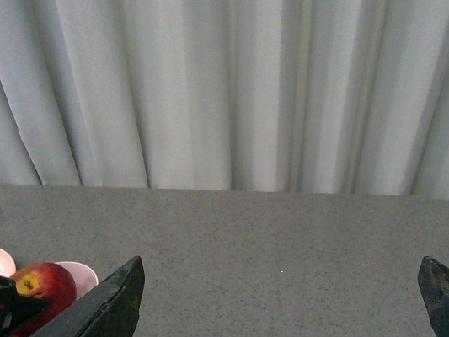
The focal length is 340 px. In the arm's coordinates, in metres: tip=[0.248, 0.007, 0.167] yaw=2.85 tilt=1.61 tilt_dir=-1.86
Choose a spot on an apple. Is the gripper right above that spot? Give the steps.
Apple: at (47, 281)
Spot straight below the gripper: below the picture
Gap right in the picture ≈ -0.231 m
Gap up in the picture ≈ 0.196 m
Picture right, in the arm's axes = (cos(yaw), sin(yaw)) = (cos(2.85), sin(2.85)) = (-0.958, 0.287)
Picture up, in the arm's axes = (-sin(yaw), cos(yaw)) = (-0.287, -0.958)
Move = gap right × picture right + gap up × picture up = -0.231 × (-0.958, 0.287) + 0.196 × (-0.287, -0.958) = (0.165, -0.254) m
Target = tip + move = (0.248, 0.007) + (0.165, -0.254) = (0.413, -0.247) m
Distance to move = √(0.165² + (-0.254)²) = 0.303 m
Lined up (within 0.02 m)? 0.303 ≥ 0.02, so no
